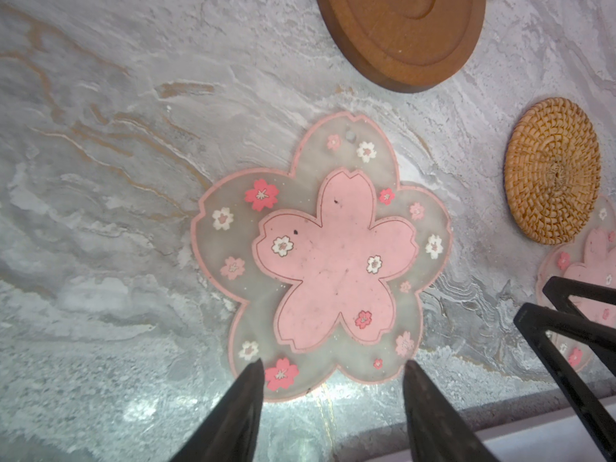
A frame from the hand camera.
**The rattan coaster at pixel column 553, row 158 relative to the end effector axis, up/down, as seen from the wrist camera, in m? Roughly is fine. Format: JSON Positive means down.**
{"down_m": -0.04}

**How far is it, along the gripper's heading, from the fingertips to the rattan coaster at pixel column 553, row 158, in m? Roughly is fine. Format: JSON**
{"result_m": 0.14}

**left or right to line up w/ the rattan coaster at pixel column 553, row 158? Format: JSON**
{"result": "right"}

